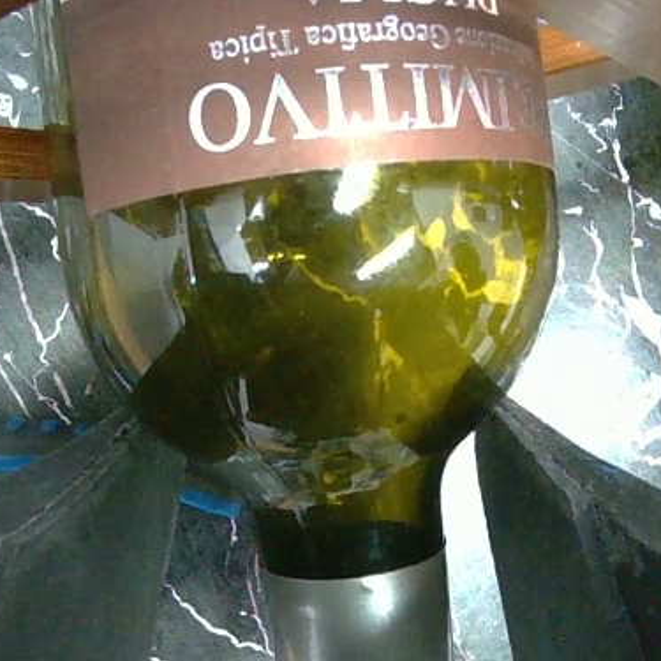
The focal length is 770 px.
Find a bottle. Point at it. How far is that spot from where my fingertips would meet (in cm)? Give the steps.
Where the fingertips would meet: at (328, 406), depth ≈ 14.9 cm
Bottle: at (309, 215), depth ≈ 8.9 cm
Ahead = object depth − fingertip depth = 8.9 − 14.9 = -6.0 cm
Right of the fingertips ≈ -0.1 cm
Down from the fingertips ≈ -2.9 cm
Distance = √(ahead² + right² + down²) = √((-6.0)² + (-0.1)² + (-2.9)²) = 6.7 cm
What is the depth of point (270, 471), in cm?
10.3
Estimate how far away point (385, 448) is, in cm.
10.2
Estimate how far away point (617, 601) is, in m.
0.073
